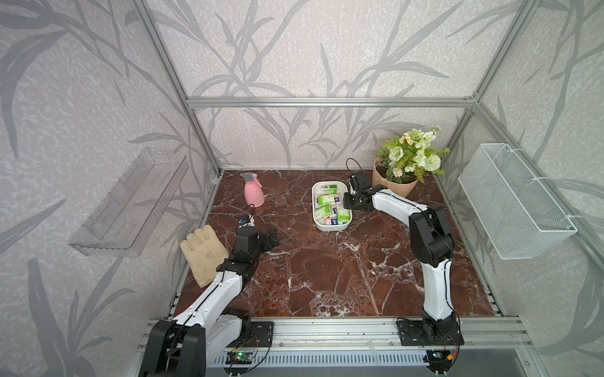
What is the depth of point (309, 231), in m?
0.999
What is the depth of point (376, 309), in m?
0.799
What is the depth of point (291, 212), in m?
1.062
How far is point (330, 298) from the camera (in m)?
0.823
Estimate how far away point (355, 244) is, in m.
0.953
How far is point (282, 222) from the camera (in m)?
1.021
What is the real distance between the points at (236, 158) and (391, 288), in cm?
94.7
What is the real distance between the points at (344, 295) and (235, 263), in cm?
41.4
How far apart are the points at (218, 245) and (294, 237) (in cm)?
31.0
